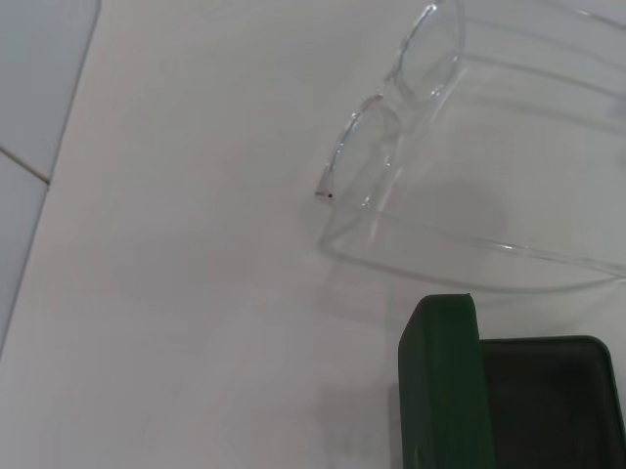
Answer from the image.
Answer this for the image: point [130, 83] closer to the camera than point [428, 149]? No.
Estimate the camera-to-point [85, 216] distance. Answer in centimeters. Roughly 41.3 centimeters.
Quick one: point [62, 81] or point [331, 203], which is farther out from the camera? Point [62, 81] is the more distant one.
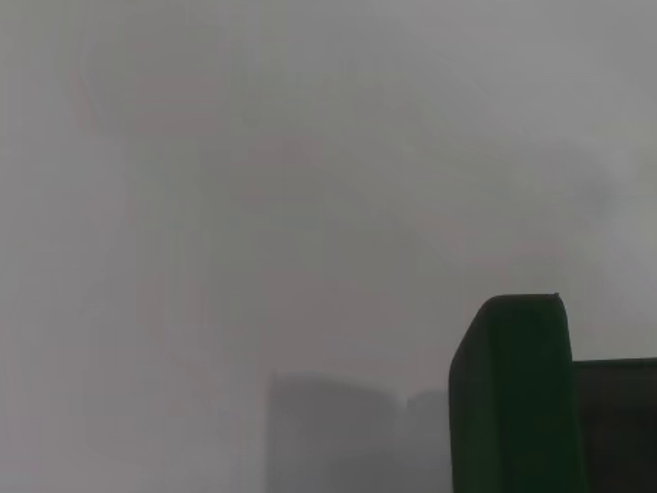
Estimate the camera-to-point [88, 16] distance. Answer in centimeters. Roughly 41.2 centimeters.
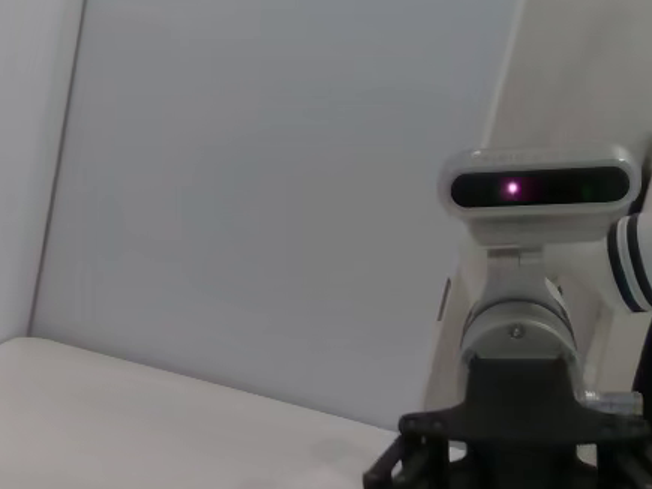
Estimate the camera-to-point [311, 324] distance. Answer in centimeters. Roughly 83.3 centimeters.
